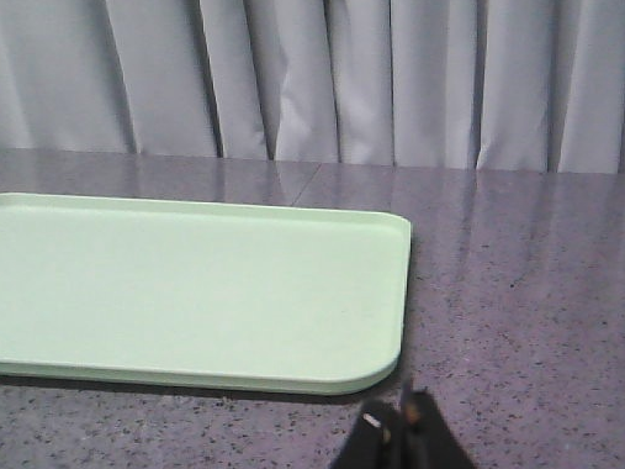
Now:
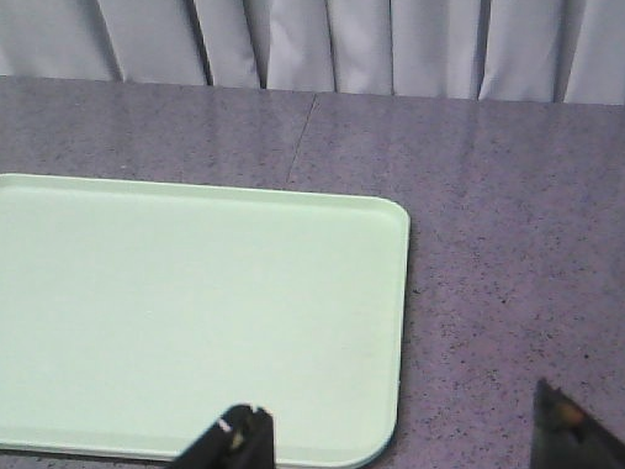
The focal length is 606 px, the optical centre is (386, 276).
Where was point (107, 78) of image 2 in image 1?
[123, 150]
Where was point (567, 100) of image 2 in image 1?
[561, 170]
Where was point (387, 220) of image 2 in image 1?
[389, 232]
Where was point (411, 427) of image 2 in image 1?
[416, 369]
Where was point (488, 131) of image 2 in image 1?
[487, 185]
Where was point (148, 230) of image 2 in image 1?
[146, 231]
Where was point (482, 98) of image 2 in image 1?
[479, 167]
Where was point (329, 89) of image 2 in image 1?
[334, 158]
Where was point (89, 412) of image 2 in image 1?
[59, 348]
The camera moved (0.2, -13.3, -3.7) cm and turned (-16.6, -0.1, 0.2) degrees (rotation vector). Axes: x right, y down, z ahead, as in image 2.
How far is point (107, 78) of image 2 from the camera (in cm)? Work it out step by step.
Same point in image 1: (123, 150)
Lens distortion: small
Corrected for the turn = (123, 150) rotated by (16.6, 0.1, -0.2) degrees = (94, -50)
Disparity in y = -50 - 78 = -128 px
Pixels from centre = -50 - 276 = -326 px
Depth = (focal length × move down - pixels from centre × move ahead) / disparity = (606 × (-13.3) - (-326) × (-3.7)) / (-128) = (-8059.8 - 1206.2) / (-128) = -9266 / (-128) = 72.4 cm
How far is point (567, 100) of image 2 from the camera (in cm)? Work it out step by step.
Same point in image 1: (561, 170)
Lens distortion: small
Corrected for the turn = (561, 170) rotated by (16.6, 0.1, -0.2) degrees = (579, -27)
Disparity in y = -27 - 100 = -127 px
Pixels from centre = -27 - 276 = -303 px
Depth = (focal length × move down - pixels from centre × move ahead) / disparity = (606 × (-13.3) - (-303) × (-3.7)) / (-127) = (-8059.8 - 1121.1) / (-127) = -9180.9 / (-127) = 72.3 cm
